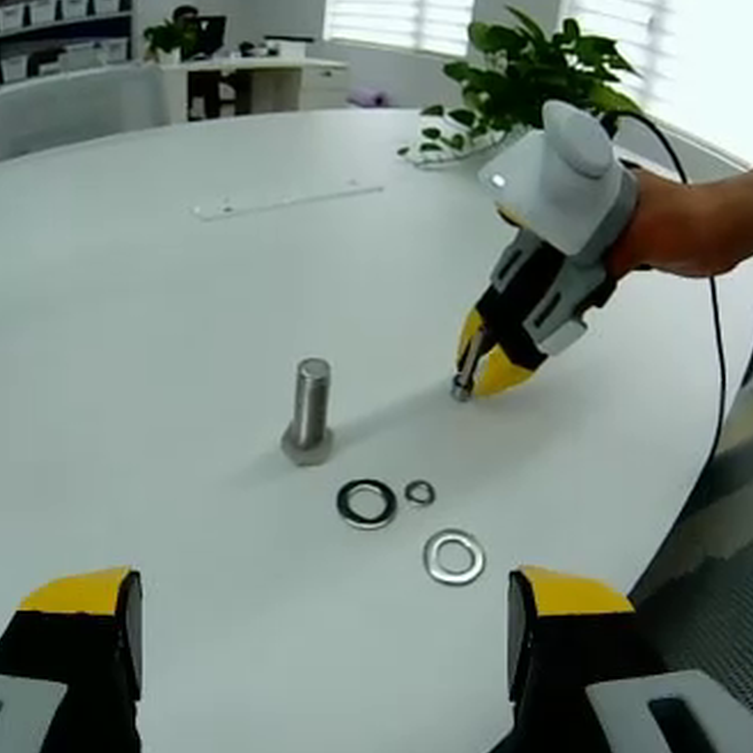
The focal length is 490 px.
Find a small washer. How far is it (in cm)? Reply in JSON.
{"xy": [382, 490], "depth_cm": 28.7}
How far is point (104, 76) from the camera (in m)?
0.90
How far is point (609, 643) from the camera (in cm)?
6.8
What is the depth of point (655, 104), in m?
1.80
